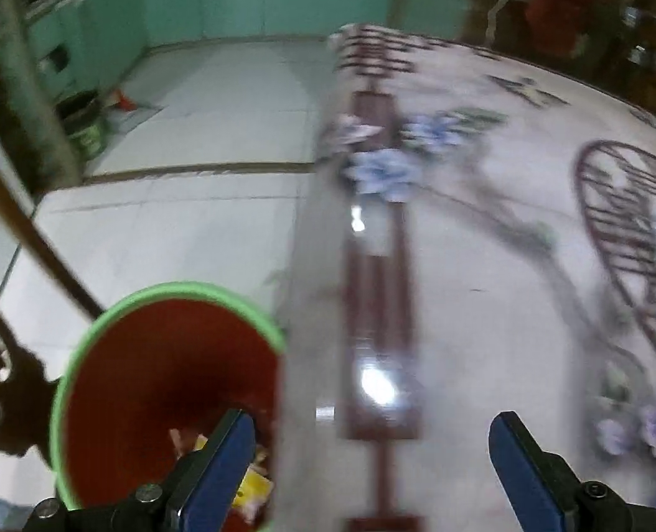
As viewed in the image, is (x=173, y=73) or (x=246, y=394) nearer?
(x=246, y=394)

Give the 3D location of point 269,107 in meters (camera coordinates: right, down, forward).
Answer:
(-0.288, -0.749, 1.683)

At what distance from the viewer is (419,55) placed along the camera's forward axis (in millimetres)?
477

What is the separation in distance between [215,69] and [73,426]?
7.091 feet

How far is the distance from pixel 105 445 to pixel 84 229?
1.22 meters

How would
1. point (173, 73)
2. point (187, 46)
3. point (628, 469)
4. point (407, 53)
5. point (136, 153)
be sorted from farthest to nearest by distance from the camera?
point (187, 46), point (173, 73), point (136, 153), point (407, 53), point (628, 469)

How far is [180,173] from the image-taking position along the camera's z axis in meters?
1.41

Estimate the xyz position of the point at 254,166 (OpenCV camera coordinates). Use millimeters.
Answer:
(-286, -388, 1429)

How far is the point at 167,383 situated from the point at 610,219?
0.52 metres

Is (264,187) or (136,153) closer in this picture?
(264,187)

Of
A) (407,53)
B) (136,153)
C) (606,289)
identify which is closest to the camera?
(606,289)

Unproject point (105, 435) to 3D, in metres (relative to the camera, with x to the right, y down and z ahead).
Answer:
(-0.232, 0.162, 0.312)

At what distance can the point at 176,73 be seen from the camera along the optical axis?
1.94 metres

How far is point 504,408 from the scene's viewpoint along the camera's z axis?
0.20 meters

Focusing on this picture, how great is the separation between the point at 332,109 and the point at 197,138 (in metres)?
1.34

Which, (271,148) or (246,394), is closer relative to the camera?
(246,394)

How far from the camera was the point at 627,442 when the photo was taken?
0.18m

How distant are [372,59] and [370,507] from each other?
0.49m

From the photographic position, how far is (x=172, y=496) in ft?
0.22

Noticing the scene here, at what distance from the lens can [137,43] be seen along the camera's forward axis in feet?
6.52

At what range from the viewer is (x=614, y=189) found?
0.34 m

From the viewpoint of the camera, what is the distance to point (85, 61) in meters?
1.49

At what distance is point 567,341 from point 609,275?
9.7 cm
